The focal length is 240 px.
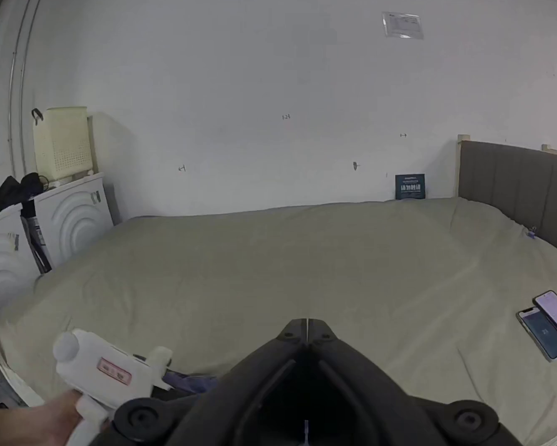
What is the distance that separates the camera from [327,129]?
1132mm

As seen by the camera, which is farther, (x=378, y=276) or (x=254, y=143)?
(x=254, y=143)

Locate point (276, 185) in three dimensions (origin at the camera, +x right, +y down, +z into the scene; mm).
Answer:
(-12, -201, 1268)

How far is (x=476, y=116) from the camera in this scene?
0.937 meters

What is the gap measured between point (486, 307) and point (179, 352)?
62.6cm

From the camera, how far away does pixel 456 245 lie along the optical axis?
57.6cm

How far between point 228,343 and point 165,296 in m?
0.258

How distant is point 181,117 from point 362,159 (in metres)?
1.040

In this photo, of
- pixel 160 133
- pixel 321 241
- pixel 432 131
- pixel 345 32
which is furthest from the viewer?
pixel 160 133

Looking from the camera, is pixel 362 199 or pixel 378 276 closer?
pixel 378 276

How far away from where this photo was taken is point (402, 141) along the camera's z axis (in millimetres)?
1084

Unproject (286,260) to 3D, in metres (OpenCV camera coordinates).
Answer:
(0.022, 0.108, 0.692)

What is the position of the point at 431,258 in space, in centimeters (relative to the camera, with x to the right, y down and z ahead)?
(41.6, 10.1, 55.3)

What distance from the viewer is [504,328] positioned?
0.279 metres

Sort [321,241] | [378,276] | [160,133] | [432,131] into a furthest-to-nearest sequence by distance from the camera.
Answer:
1. [160,133]
2. [432,131]
3. [321,241]
4. [378,276]

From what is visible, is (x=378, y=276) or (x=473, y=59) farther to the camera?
(x=473, y=59)

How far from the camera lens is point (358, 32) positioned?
922 millimetres

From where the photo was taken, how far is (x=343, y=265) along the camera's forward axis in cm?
61.5

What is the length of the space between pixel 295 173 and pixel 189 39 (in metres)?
1.028

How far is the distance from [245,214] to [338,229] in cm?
53.0

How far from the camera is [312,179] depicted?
1230 mm

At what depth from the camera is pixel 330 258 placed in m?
0.660

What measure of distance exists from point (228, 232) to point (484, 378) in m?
0.942
